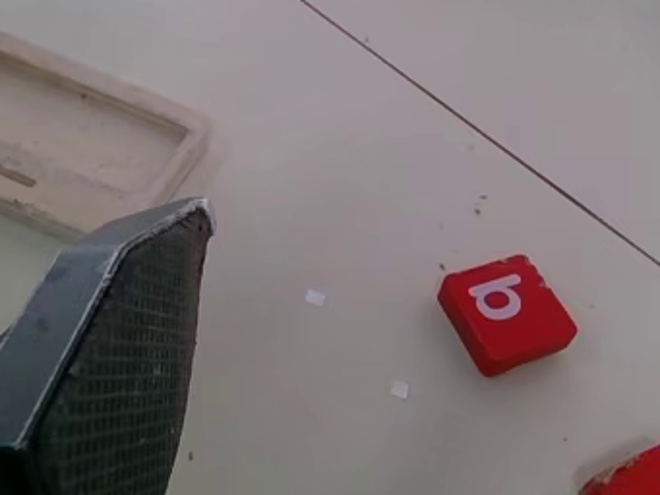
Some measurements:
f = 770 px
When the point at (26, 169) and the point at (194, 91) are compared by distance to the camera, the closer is the point at (26, 169).
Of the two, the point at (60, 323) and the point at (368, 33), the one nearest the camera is the point at (60, 323).
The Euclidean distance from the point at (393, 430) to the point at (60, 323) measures 134 mm.
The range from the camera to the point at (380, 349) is 204 mm.
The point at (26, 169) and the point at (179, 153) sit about 42 mm from each other.
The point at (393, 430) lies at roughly 191 mm from the camera.
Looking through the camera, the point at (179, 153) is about 229 mm away.
